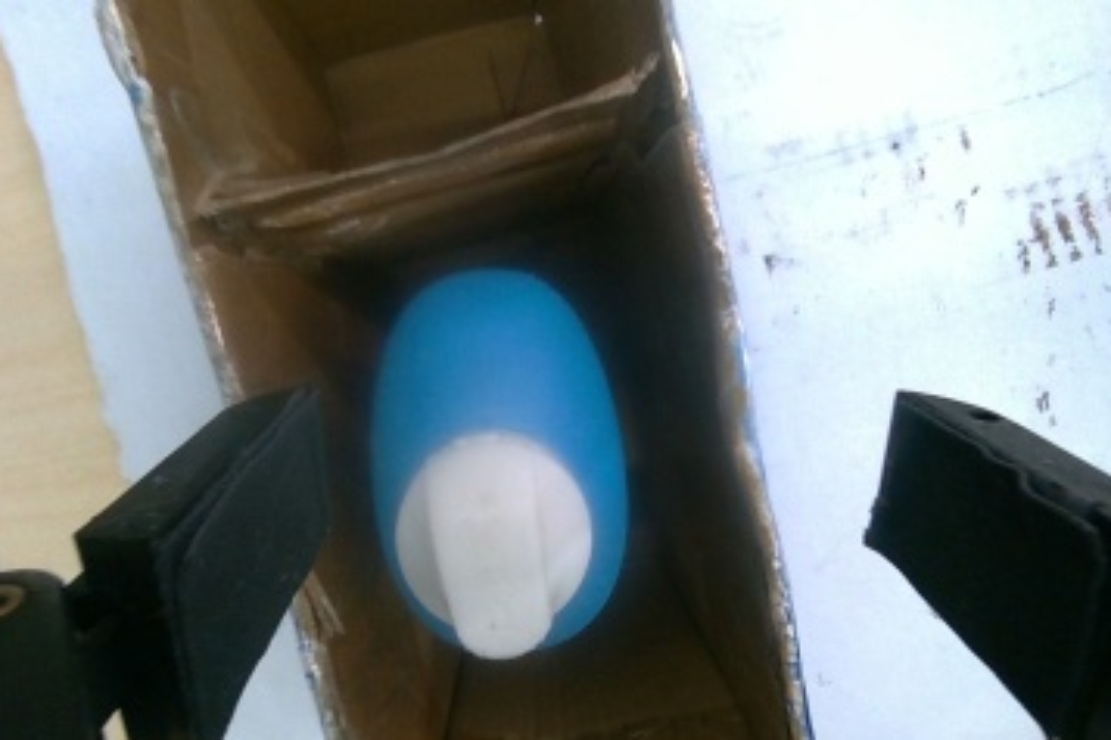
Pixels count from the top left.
Input: In this wrist-camera image, is the box at pixel (396,141) closer to the camera than the white cap at pixel (493,530) or farther from it?
Output: Farther
Input: What 3D move in camera directions (left/right, up/down, forward/back) takes the blue plastic bottle at pixel (496,452) to the position of the white cap at pixel (493,530)?
Output: Left: 0.0 cm / down: 1.1 cm / back: 0.8 cm
Input: With the white cap at pixel (493,530) as the fixed target, is the box at pixel (396,141) moved down or up in the image?
Output: Down
